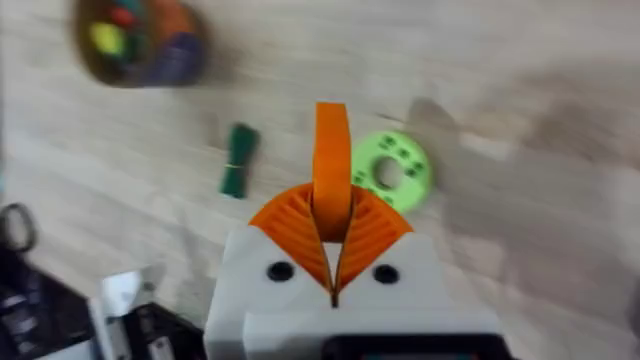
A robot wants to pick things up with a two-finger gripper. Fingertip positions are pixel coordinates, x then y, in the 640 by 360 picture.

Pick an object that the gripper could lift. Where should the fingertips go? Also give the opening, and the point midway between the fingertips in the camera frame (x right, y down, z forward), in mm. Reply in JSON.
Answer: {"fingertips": [[224, 150], [264, 159]], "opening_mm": 65, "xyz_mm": [-108, -27, 488]}

